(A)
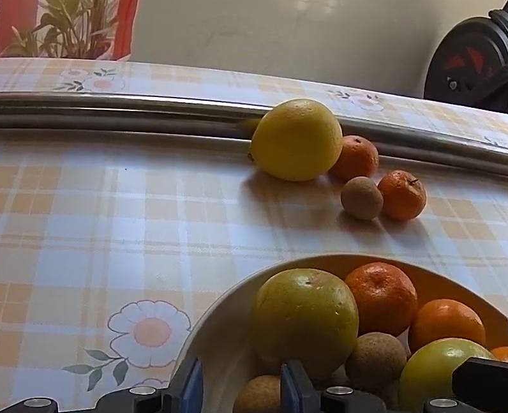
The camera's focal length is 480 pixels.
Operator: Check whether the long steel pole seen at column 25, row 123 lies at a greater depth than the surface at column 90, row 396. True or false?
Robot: True.
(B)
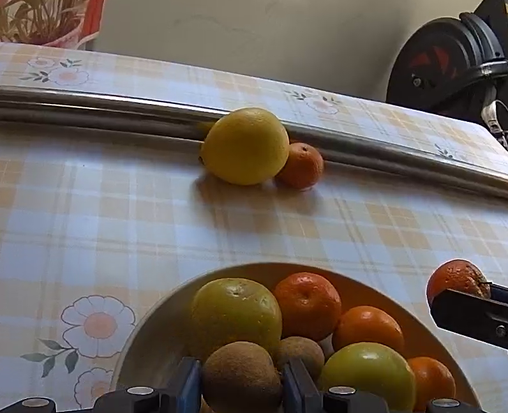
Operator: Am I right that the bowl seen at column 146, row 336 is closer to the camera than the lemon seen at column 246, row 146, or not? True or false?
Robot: True.
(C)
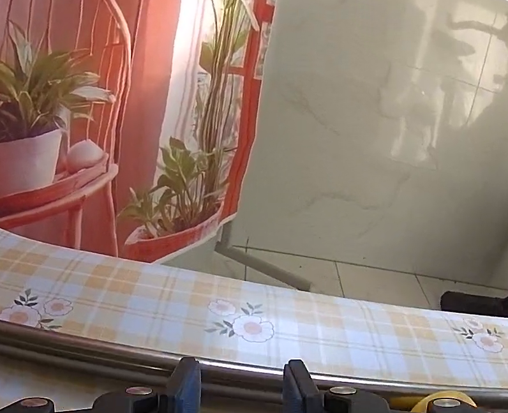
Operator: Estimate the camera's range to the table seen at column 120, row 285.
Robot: 45.5 cm.
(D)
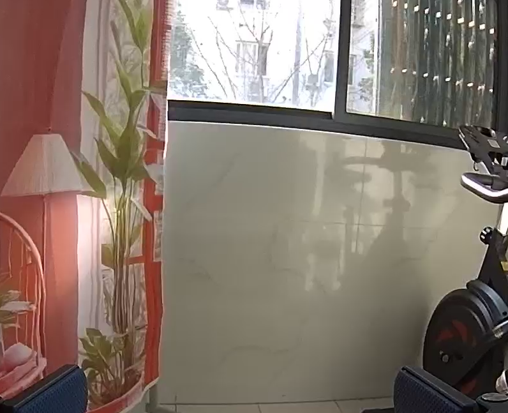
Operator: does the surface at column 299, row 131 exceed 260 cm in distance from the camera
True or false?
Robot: False.
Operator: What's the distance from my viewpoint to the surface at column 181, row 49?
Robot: 159.1 cm.
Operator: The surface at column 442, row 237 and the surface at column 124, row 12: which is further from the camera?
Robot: The surface at column 442, row 237.
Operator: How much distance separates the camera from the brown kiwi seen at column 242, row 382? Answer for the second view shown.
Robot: 13.4 cm.
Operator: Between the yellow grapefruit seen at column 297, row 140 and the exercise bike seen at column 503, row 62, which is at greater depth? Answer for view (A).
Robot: The exercise bike.
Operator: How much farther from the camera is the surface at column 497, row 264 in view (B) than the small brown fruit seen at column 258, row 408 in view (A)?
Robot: 23.5 cm.
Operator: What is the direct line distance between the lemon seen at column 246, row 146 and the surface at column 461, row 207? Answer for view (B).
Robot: 24.7 cm.
